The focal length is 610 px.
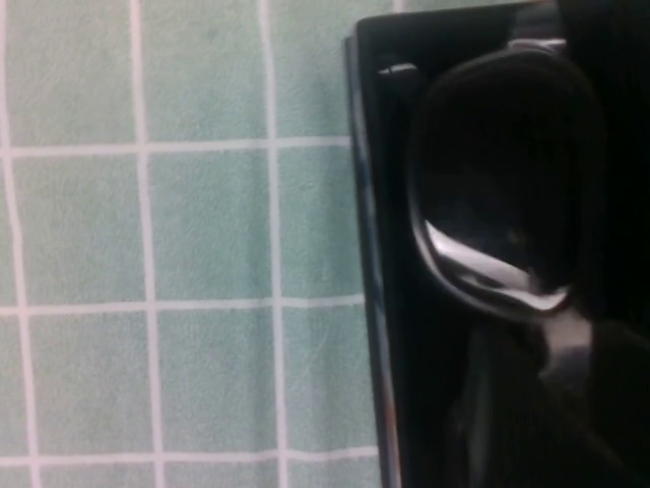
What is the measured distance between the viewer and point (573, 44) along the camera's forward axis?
5.53 inches

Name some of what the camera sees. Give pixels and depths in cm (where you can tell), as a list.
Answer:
- glasses (493,173)
- case wall (371,255): 15.5 cm

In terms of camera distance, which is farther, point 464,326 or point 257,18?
point 257,18

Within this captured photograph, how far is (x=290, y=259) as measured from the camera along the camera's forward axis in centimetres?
18.6

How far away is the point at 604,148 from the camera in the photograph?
5.43 inches

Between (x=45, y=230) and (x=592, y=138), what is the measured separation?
6.08 inches

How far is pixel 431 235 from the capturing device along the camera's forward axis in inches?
5.72

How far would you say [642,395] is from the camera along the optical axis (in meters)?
0.102

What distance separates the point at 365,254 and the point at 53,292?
0.319ft

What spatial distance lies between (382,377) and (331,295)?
0.038 meters

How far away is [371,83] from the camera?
146 millimetres

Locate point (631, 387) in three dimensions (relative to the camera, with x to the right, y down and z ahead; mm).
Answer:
(54, 23, 105)

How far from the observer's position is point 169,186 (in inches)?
7.33

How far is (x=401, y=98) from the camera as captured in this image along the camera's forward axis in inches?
5.69

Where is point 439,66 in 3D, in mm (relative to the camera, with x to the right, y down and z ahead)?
(29, -43, 144)

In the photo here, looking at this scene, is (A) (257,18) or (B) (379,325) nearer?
(B) (379,325)

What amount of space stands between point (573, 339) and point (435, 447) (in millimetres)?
43

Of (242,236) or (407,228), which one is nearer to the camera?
(407,228)
